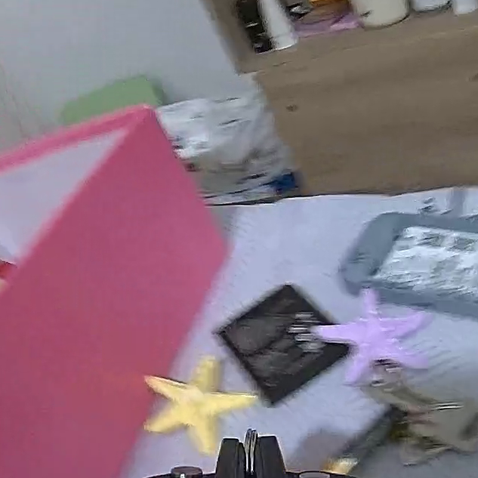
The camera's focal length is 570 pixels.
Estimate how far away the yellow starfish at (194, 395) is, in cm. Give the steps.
Physical size ≈ 4.1 cm
Opposite edges: (167, 431), (219, 365)
Size in pixels = √((219 - 167)² + (431 - 365)²) = 84 px
Distance from the camera = focal length · physical size / size in pixels = 570 · 4.1 / 84 = 27.8 cm
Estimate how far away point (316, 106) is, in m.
0.956
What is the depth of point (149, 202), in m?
0.281
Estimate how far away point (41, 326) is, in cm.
21.5
